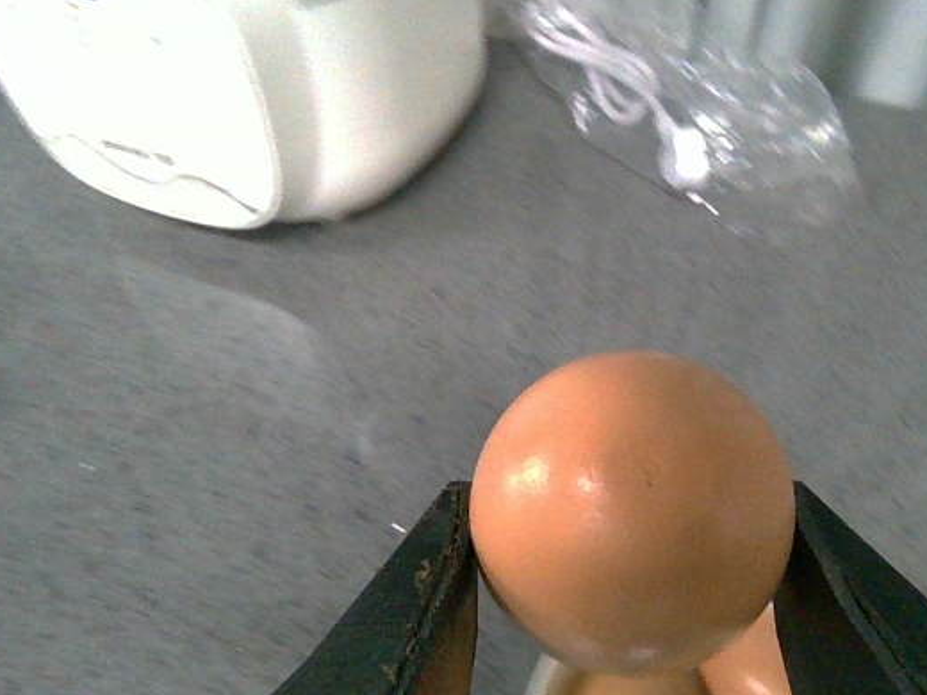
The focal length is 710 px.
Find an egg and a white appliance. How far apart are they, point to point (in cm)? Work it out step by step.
Egg: pixel (633, 494), depth ~ 8.2 cm
White appliance: pixel (234, 70), depth ~ 27.2 cm
Gap in the image plane ~ 18.1 cm
Depth gap = 27.2 - 8.2 = 19.0 cm
Total distance = sqrt(gap in the image plane**2 + depth gap**2) = sqrt(18.1**2 + 19.0**2) = 26.2 cm
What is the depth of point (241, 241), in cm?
36.7
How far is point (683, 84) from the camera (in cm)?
40.3
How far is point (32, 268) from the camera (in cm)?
35.2
